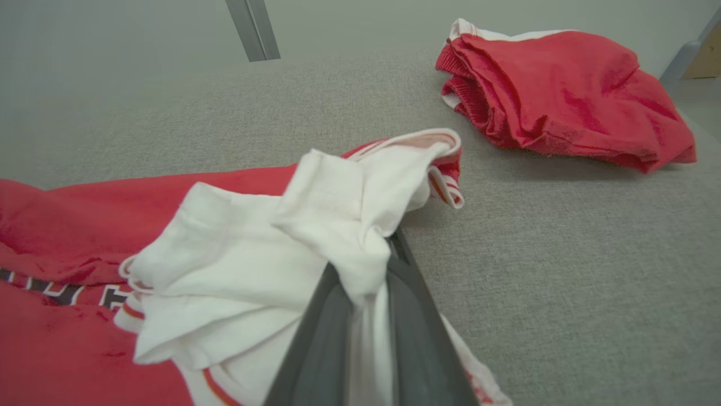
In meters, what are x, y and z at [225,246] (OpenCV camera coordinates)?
(-0.052, 0.017, 0.107)

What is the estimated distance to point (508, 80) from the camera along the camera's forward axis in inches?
7.05

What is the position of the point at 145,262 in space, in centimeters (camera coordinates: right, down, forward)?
(-8.2, 2.3, 10.4)

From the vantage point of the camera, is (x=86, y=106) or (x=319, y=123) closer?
(x=319, y=123)

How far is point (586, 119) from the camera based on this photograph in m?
0.18

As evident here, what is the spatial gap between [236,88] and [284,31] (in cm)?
38.4

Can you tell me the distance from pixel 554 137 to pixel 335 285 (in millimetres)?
150

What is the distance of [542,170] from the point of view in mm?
190

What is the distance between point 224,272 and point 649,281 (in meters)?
0.21

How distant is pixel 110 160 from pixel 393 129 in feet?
0.79

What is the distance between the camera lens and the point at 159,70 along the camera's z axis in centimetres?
64.5

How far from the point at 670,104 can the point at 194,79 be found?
1.454 feet

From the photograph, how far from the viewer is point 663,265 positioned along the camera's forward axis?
14.6cm

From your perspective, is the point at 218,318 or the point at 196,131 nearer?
the point at 218,318

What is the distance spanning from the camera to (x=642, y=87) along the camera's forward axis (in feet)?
0.64

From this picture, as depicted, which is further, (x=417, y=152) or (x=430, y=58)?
(x=430, y=58)

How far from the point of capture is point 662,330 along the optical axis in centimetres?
12.7

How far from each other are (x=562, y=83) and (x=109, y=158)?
0.36 metres

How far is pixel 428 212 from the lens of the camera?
0.573 feet

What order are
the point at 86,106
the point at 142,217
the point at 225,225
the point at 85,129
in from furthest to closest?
the point at 86,106, the point at 85,129, the point at 142,217, the point at 225,225

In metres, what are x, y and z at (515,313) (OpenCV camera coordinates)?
(0.077, 0.055, 0.137)

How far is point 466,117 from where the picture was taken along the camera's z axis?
23.1 centimetres

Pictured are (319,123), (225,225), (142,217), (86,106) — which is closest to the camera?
(225,225)
